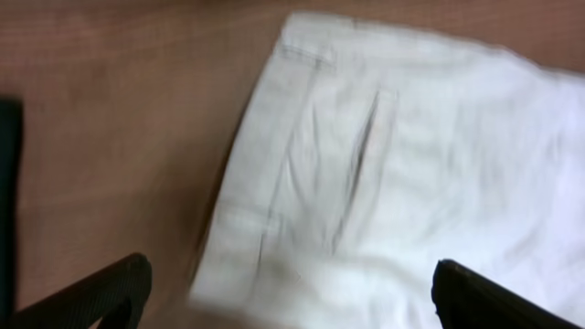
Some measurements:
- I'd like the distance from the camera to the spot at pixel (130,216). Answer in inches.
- 10.1 inches.
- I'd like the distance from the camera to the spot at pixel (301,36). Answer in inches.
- 11.0 inches.
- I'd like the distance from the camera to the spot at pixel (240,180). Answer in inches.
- 10.6 inches.
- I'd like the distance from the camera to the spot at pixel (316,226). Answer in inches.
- 10.8 inches.
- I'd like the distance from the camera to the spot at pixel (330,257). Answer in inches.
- 10.8 inches.
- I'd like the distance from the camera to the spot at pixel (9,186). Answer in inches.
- 9.5 inches.
